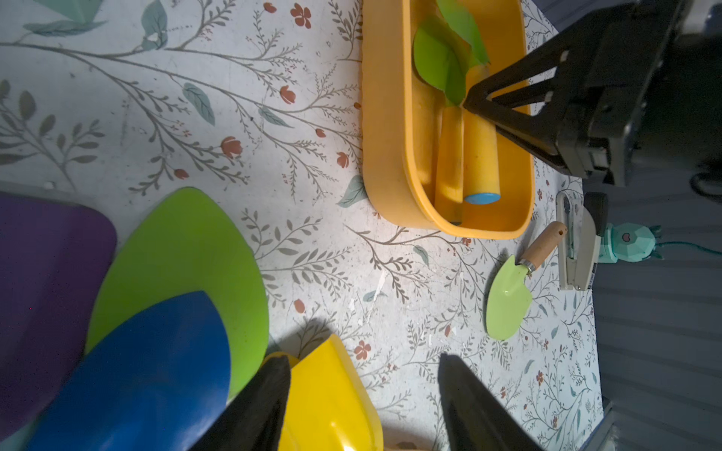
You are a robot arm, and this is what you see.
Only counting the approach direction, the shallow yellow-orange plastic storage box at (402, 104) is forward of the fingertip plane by 10 centimeters.
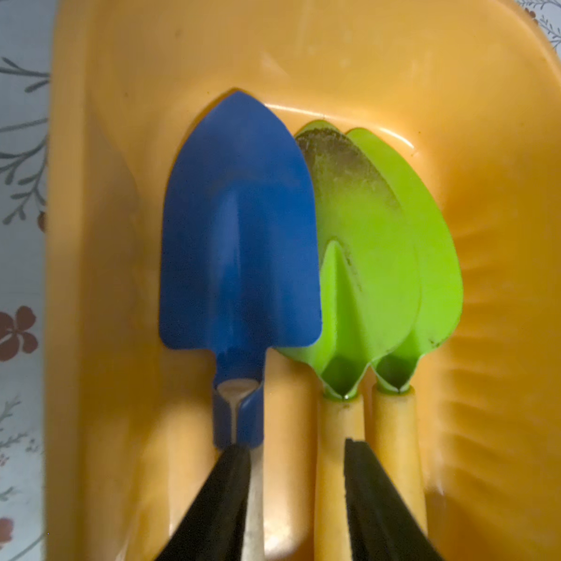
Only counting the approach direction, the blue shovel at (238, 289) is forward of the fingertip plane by 4 centimeters.
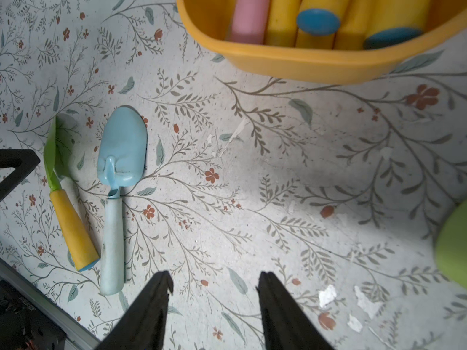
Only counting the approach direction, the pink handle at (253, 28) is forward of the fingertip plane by 11 centimeters.
